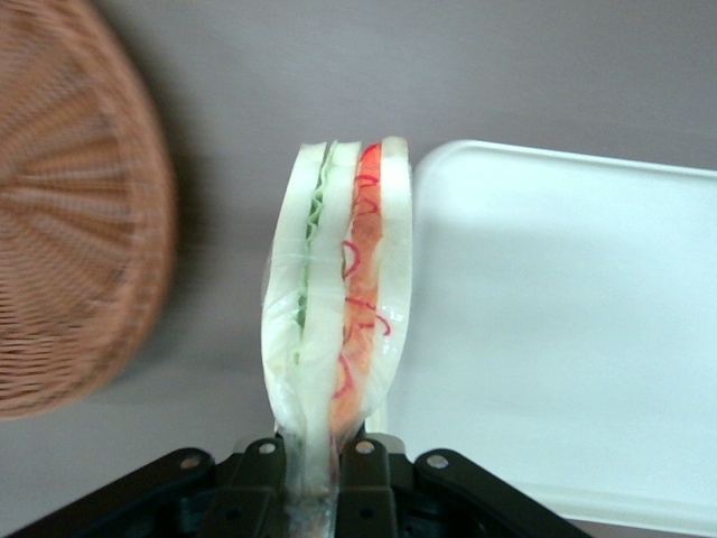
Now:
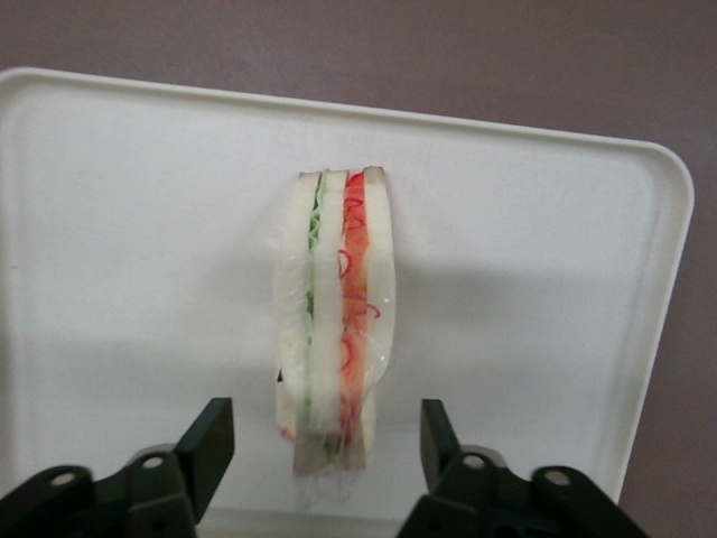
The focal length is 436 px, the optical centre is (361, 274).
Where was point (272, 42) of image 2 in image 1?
[667, 112]
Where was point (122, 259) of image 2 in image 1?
[500, 288]
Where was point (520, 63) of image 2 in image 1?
out of view
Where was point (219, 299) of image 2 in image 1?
[573, 322]
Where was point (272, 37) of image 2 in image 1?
[668, 108]
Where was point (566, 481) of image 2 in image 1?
on the gripper
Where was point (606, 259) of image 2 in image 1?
out of view
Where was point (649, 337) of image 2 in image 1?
out of view
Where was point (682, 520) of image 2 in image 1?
out of view
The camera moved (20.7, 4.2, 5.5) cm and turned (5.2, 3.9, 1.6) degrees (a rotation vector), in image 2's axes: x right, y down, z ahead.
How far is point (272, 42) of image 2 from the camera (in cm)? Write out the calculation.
In image 1: (667, 112)
Lens distortion: small
With the camera's turn undone = (667, 112) rotated by (-5.2, -3.9, -1.6) degrees = (613, 154)
Shift in x = 613 - 272 = 341 px
Pixels from centre = 613 - 361 = 252 px
Depth = (focal length * move right - pixels from centre * move ahead) / shift = (436 * 20.7 - 252 * 5.5) / 341 = (9025.2 - 1386) / 341 = 7639.2 / 341 = 22.4 cm
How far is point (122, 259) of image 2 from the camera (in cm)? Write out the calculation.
In image 1: (500, 288)
Lens distortion: small
With the camera's turn undone = (500, 288) rotated by (-5.2, -3.9, -1.6) degrees = (470, 324)
Shift in x = 470 - 122 = 348 px
Pixels from centre = 470 - 361 = 109 px
Depth = (focal length * move right - pixels from centre * move ahead) / shift = (436 * 20.7 - 109 * 5.5) / 348 = (9025.2 - 599.5) / 348 = 8425.7 / 348 = 24.2 cm
